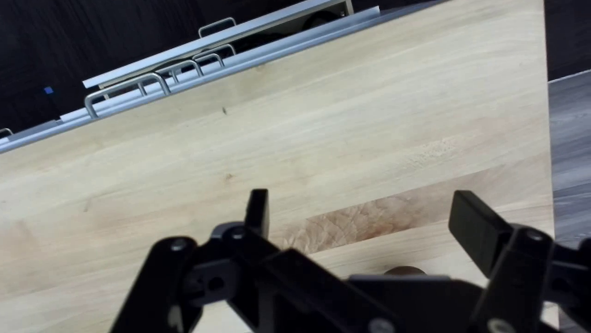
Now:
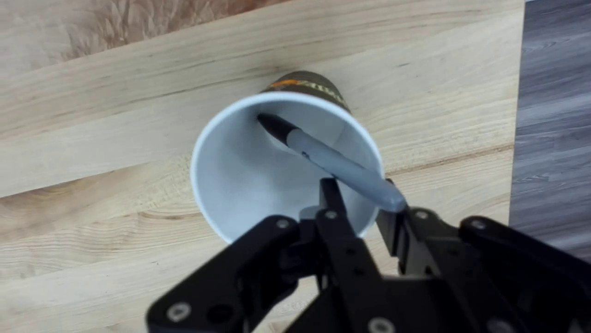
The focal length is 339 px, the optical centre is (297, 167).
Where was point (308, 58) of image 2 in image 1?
[407, 260]
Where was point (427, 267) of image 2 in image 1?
on the gripper
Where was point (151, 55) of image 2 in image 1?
hidden
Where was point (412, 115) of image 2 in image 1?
hidden
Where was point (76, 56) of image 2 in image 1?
hidden
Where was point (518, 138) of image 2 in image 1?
[560, 200]
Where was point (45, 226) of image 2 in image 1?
out of view
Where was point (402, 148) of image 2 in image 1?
hidden
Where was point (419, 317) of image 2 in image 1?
on the gripper
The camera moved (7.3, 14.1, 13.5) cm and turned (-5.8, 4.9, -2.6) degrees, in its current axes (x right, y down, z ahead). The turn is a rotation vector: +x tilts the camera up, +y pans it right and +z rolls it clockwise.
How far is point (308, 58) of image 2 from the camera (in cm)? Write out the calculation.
Same point in image 1: (407, 260)
Lens distortion: small
Without the rotation = (407, 260) rotated by (5.8, -4.9, 2.6) degrees = (370, 226)
Disparity in y = 226 - 58 = 168 px
Pixels from centre = 226 - 167 = 59 px
Depth = (focal length · move down - pixels from centre · move ahead) / disparity = (339 · 14.1 - 59 · 13.5) / 168 = (4779.9 - 796.5) / 168 = 3983.4 / 168 = 23.7 cm
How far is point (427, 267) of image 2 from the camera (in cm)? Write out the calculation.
Same point in image 1: it moves with the camera, so can't triangulate
Depth ≈ 10.3 cm
